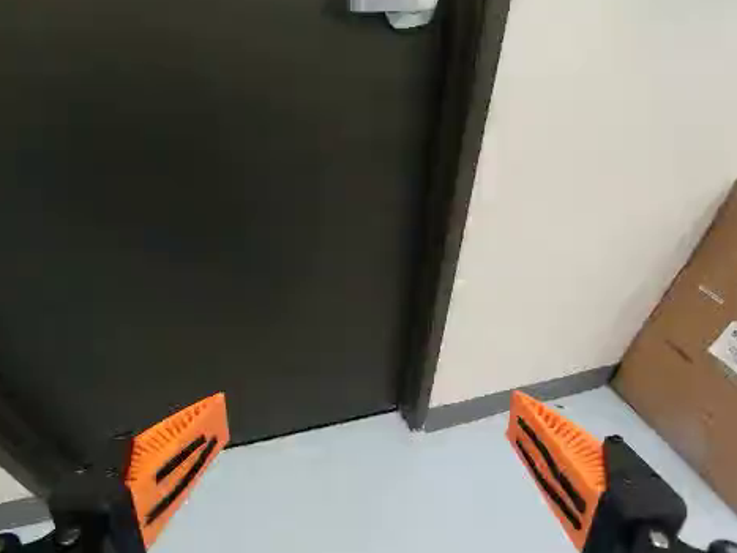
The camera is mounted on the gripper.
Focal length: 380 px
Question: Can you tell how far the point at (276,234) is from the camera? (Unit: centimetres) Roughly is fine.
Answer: 73 centimetres.

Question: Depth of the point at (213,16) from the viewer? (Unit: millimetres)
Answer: 528 millimetres.

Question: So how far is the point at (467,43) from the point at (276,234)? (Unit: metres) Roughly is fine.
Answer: 0.43 metres.

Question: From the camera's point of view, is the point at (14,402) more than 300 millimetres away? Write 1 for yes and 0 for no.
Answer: 1

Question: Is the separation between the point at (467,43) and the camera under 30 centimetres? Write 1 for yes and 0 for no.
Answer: 0

